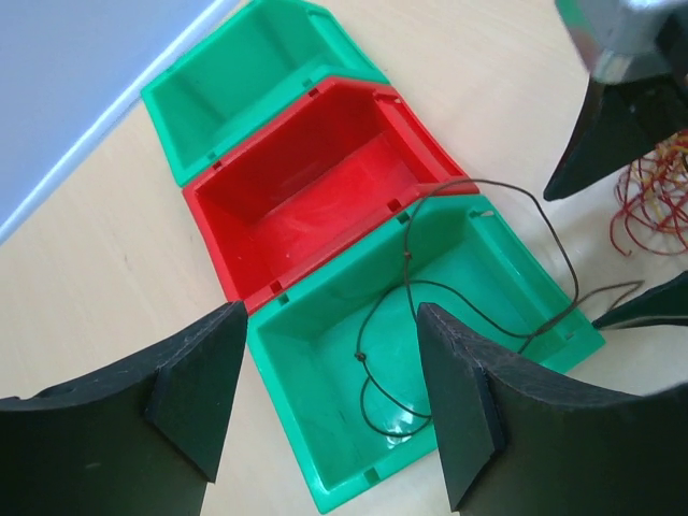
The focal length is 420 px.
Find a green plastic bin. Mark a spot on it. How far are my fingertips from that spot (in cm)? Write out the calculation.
Where the fingertips would meet: at (330, 309), depth ≈ 14.9 cm
Green plastic bin: at (277, 47), depth ≈ 38.8 cm
Ahead = object depth - fingertip depth = 38.8 - 14.9 = 23.9 cm
Right of the fingertips ≈ -5.9 cm
Down from the fingertips ≈ -21.7 cm
Distance = √(ahead² + right² + down²) = √(23.9² + (-5.9)² + (-21.7)²) = 32.8 cm
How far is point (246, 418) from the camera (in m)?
0.331
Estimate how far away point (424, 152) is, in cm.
29.9
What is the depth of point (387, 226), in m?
0.252
